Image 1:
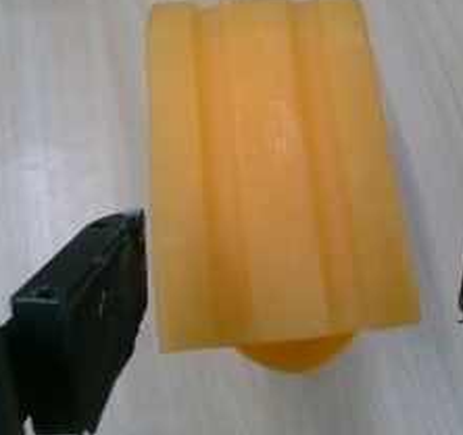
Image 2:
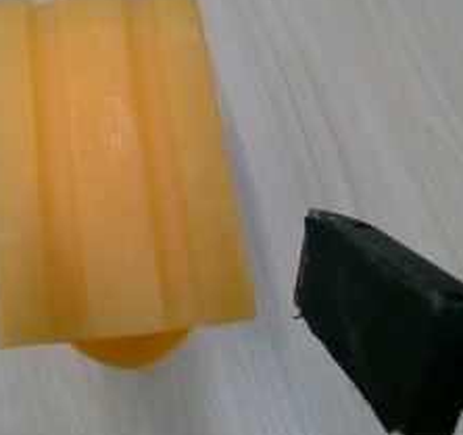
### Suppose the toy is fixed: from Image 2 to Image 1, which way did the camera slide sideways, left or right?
left

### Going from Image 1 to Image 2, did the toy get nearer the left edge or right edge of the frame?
left edge

